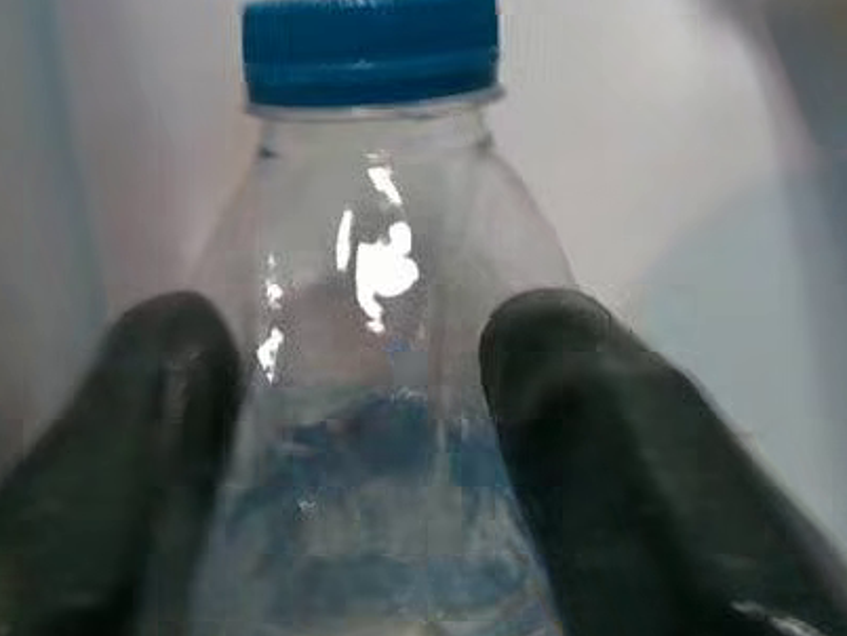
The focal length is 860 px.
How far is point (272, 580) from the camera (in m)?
0.10
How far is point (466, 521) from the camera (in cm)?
9.6
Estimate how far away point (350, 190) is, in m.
0.10
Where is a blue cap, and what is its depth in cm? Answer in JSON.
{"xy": [371, 41], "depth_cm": 8.9}
